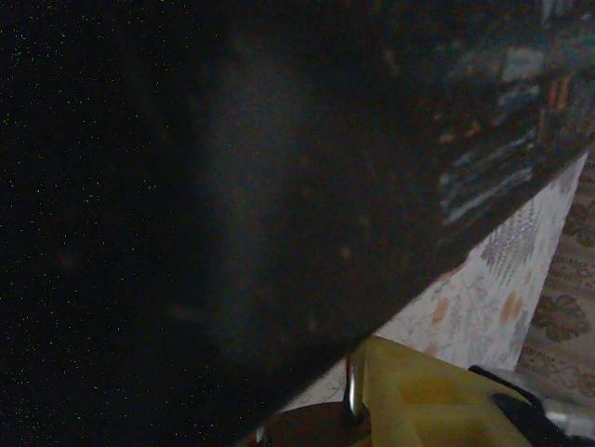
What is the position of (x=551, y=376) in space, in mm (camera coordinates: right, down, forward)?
(350, 212, 500)

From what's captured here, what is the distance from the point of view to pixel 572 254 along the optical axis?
0.513m

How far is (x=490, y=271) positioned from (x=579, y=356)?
0.302 metres

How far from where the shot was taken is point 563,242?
52.3 cm

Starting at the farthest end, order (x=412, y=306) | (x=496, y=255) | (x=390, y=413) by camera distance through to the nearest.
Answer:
(x=496, y=255) > (x=412, y=306) > (x=390, y=413)

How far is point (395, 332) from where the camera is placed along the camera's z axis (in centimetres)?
22.0

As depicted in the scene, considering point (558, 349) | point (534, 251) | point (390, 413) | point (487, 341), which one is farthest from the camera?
point (558, 349)

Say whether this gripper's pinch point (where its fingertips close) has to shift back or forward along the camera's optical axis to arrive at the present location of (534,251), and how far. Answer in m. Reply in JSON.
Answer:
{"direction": "forward", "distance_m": 0.312}

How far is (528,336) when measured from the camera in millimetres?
529

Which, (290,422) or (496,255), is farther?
(496,255)

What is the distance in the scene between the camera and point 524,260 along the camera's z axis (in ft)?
1.267

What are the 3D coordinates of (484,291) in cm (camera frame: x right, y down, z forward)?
(16.3, 5.9, 31.8)

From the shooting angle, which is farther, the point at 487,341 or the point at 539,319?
the point at 539,319

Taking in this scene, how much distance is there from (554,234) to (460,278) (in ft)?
0.890

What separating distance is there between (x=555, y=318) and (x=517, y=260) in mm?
225

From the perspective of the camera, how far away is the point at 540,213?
1.267ft

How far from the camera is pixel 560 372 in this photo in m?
0.495

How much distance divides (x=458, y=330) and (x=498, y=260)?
0.078 m

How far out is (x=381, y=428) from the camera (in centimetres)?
6.8

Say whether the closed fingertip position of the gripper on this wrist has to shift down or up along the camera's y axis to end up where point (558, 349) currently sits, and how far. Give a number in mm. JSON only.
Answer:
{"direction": "down", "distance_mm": 141}

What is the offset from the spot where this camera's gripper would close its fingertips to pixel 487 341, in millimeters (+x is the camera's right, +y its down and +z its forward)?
(187, 84, 268)

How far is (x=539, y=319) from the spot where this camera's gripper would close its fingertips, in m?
0.562

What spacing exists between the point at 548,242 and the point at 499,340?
142 mm

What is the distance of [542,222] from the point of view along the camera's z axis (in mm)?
401

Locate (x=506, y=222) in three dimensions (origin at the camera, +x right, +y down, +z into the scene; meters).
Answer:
(0.179, -0.002, 0.314)

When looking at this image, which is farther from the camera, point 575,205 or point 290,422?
point 575,205

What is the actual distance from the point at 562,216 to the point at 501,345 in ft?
0.633
